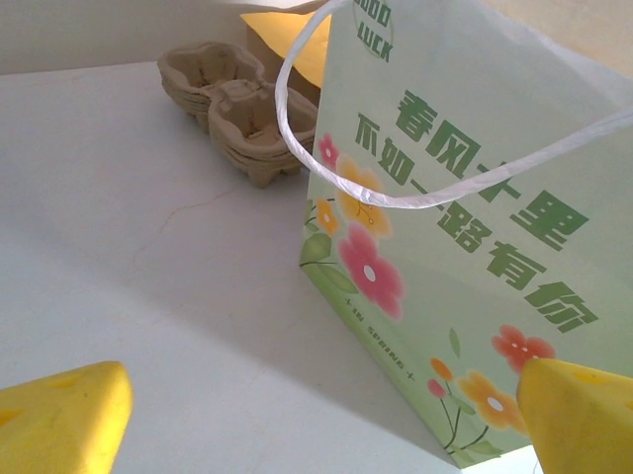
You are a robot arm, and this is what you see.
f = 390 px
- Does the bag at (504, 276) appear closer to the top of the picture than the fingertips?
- Yes
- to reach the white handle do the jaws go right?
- Yes
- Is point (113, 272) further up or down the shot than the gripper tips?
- Up
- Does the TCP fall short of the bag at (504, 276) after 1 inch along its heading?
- Yes
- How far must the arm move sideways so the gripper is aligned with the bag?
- 3.0 inches to the right
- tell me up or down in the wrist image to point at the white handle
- Up
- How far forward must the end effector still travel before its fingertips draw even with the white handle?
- About 1.4 inches
